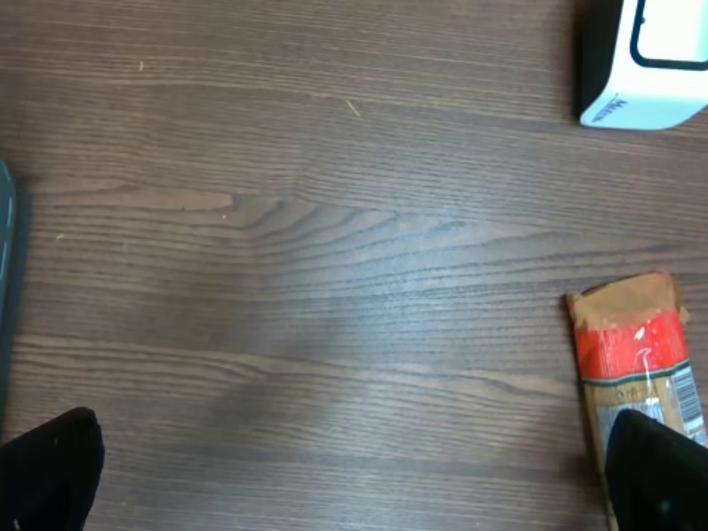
how much up/down does the arm need to go, in the gripper's frame, to face the white barcode scanner straight on
In mm, please.
Up: 67 millimeters
Forward gap along the approach axis between gripper tips and the white barcode scanner, in mm?
Roughly 312 millimeters
Side offset from my fingertips to the white barcode scanner, in mm?
Right: 224 millimeters
